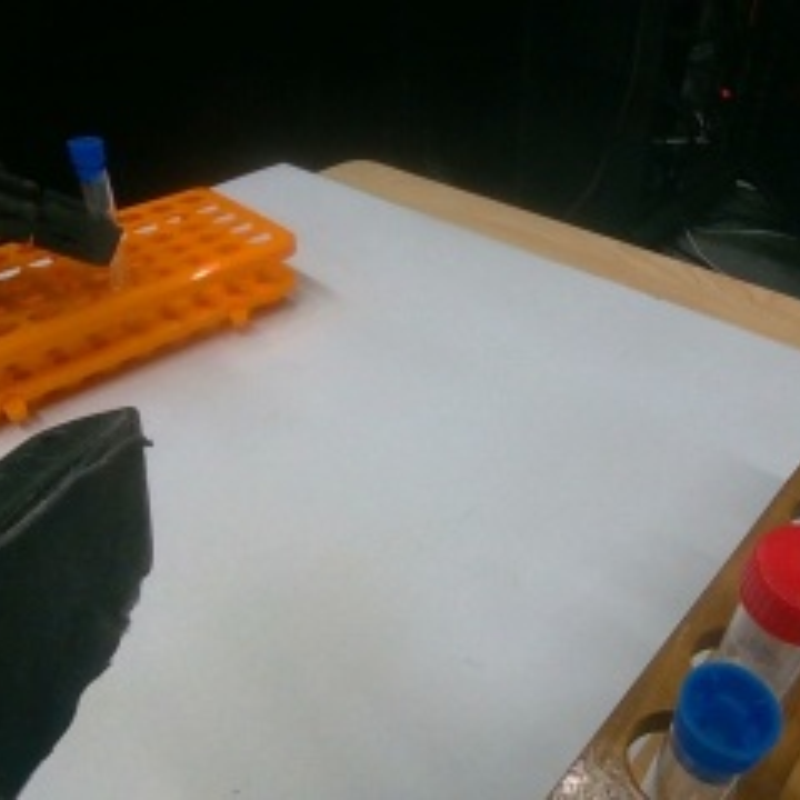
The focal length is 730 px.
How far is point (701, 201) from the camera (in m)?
1.977
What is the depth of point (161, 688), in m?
0.262
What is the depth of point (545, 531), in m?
0.316
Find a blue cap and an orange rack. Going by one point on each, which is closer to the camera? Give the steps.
Blue cap: at (728, 708), depth ≈ 12.3 cm
Orange rack: at (5, 335), depth ≈ 37.8 cm
Depths: 12.3 < 37.8
Closer to the camera: blue cap
